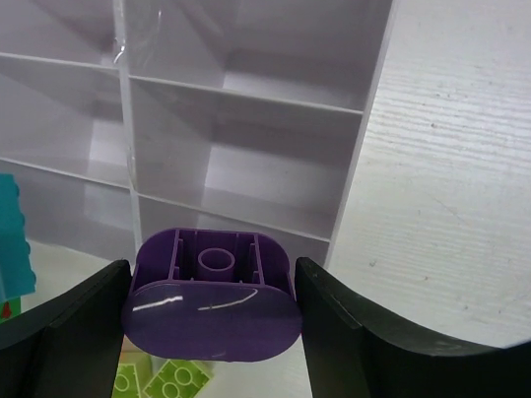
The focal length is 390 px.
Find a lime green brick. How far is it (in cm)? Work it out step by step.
Pixel: (178, 381)
Edge pixels: (161, 369), (194, 397)
Span in the image = √((194 − 161)² + (397 − 369)²) = 43 px
True span ≈ 3.0 cm
Depth = focal length × true span ÷ span in the image = 390 × 3.0 ÷ 43 = 27.2 cm
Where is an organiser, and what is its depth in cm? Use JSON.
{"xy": [148, 105], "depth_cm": 17.2}
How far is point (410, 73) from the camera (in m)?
0.227
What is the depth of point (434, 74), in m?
0.224
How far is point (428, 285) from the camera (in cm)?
23.8
